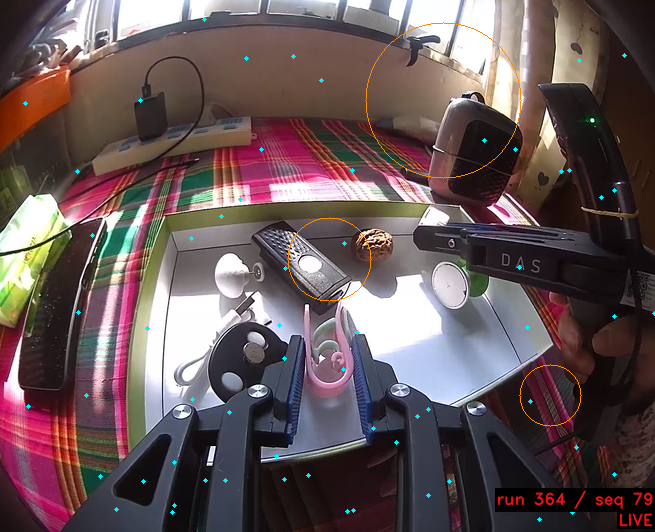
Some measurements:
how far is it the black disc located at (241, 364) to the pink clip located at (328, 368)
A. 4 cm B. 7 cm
A
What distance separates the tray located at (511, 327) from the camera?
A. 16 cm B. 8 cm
A
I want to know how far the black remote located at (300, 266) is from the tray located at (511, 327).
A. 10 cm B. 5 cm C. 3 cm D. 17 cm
D
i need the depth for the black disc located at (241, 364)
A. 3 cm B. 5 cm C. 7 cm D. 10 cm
D
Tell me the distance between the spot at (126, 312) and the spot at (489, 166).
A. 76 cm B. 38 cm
B
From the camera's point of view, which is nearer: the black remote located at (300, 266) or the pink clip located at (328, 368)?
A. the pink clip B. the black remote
A
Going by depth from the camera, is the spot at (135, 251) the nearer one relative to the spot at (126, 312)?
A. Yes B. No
B
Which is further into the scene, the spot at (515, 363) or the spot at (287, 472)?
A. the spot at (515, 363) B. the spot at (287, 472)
A
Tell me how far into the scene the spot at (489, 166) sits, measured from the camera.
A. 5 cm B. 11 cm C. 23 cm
C
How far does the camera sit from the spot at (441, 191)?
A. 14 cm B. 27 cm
B
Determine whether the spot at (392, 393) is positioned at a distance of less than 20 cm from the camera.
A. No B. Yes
B
